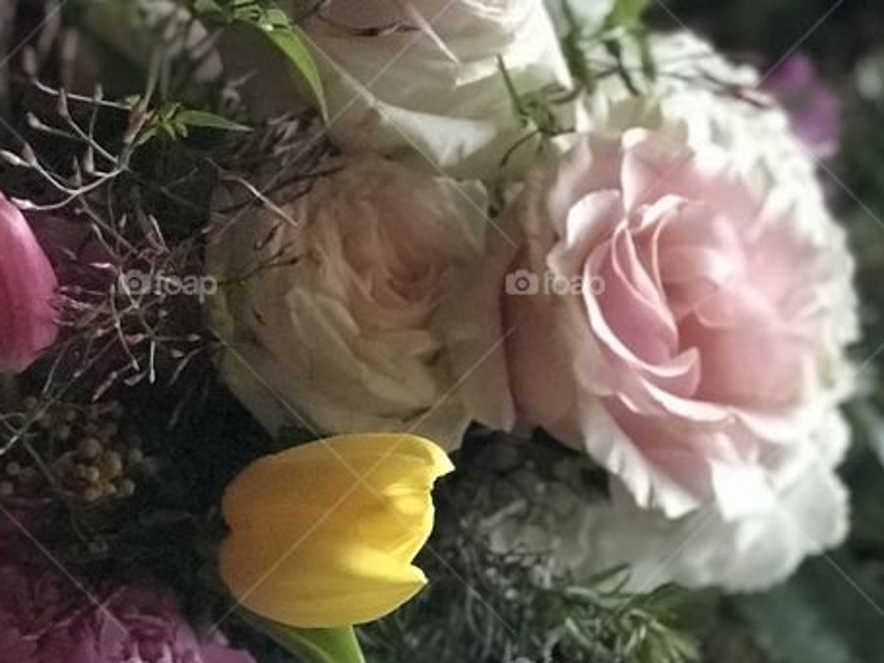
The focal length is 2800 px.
Of the green leaf at [867, 656] and the pink rose at [693, 342], the one nearer the lens is the pink rose.
The span of the pink rose at [693, 342] from edge to edge is 3.5 in.
The white rose at [367, 303] has a width of 2.9 in.
The distance between the lens and the white rose at [367, 303] is 26.8 in.
